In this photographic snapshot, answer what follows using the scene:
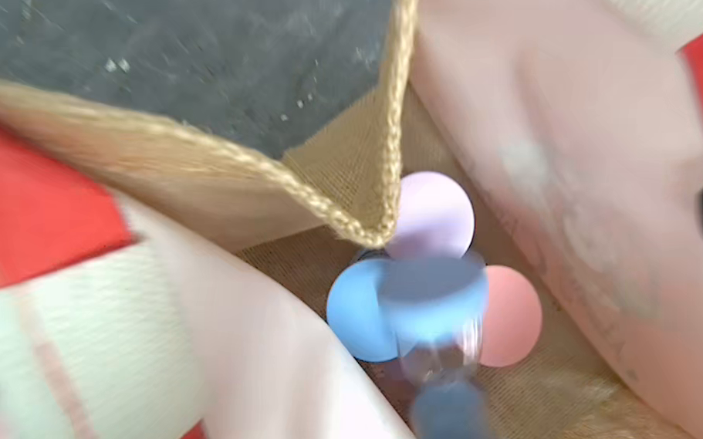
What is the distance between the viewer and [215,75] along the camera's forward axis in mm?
351

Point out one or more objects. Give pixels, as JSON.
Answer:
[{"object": "blue hourglass", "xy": [441, 348]}]

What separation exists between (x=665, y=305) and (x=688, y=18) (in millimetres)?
100

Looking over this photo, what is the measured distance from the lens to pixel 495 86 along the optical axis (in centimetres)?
18.3

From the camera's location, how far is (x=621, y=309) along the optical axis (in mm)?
196

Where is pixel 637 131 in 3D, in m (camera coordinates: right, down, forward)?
(0.081, -0.024, 0.138)

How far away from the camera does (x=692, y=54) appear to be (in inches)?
4.41

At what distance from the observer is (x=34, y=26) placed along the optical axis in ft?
1.154

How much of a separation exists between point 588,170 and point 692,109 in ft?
0.161

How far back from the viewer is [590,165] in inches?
6.42

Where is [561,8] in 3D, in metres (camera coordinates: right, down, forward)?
(0.056, -0.052, 0.136)

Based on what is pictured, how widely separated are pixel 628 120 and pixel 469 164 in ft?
0.382

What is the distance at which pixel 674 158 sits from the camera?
0.130 m

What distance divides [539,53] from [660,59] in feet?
0.130

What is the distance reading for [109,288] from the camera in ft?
0.387
